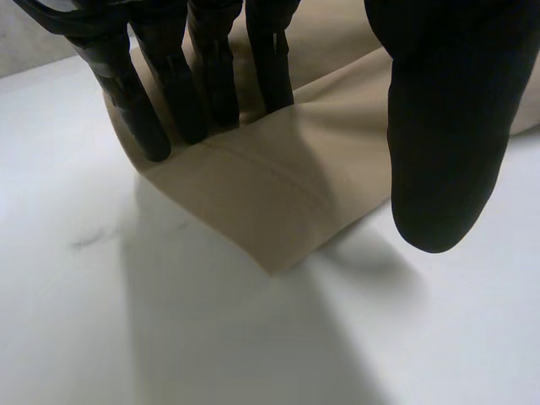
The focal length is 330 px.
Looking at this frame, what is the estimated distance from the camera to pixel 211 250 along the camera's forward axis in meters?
0.152

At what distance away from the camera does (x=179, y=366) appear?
0.117 meters

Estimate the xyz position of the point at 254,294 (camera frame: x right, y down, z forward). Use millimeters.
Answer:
(-7, 36, 133)

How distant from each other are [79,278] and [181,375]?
7.5 cm

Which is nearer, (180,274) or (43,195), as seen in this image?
(180,274)

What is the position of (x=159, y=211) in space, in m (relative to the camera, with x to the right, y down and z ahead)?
(-0.060, 0.003, 0.180)

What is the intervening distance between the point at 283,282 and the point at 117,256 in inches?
3.29

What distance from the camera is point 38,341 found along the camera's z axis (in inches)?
5.27

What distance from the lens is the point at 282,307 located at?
12.7 centimetres

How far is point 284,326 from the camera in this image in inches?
4.80

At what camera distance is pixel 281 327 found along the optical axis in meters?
0.122

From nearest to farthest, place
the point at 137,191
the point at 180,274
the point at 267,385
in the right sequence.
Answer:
1. the point at 267,385
2. the point at 180,274
3. the point at 137,191

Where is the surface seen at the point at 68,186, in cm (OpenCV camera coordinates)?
(-13.6, -1.3, 22.2)

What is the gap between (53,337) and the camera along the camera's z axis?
134 mm

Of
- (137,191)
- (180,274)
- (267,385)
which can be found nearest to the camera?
(267,385)

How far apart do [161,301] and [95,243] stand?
6.0 centimetres

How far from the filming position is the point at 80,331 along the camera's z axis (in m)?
0.134

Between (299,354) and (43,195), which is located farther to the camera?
(43,195)

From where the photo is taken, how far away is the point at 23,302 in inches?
5.93

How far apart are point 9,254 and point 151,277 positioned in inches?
3.71

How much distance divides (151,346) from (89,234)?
84 millimetres

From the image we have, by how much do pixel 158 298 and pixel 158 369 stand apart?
0.098 feet

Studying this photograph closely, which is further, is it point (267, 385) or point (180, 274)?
point (180, 274)
